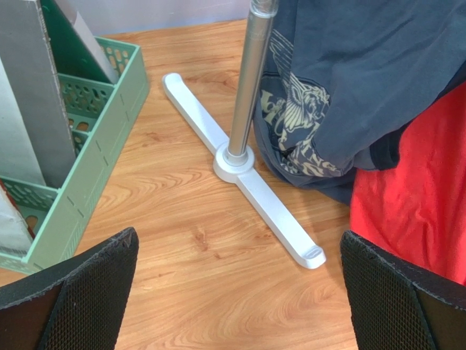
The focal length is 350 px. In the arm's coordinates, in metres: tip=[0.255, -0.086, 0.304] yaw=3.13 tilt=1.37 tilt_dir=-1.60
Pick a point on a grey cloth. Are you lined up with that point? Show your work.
Grey cloth: pixel (366, 57)
Spot straight below the gripper: (221, 327)
Gap right in the image ≈ 0.111 m
Gap up in the image ≈ 0.187 m
Image right, in the arm's axes = (cos(yaw), sin(yaw)) = (cos(3.13), sin(3.13)) = (-1.000, 0.012)
Image up, in the arm's axes = (-sin(yaw), cos(yaw)) = (-0.012, -1.000)
Move = gap right · image right + gap up · image up = 0.111 · (-1.000, 0.012) + 0.187 · (-0.012, -1.000) = (-0.113, -0.186) m
Goal = tip + move = (0.255, -0.086) + (-0.113, -0.186) = (0.142, -0.272) m
Length of the move = √((-0.113)² + (-0.186)²) = 0.218 m
Lined up (within 0.02 m)? 0.218 ≥ 0.02, so no
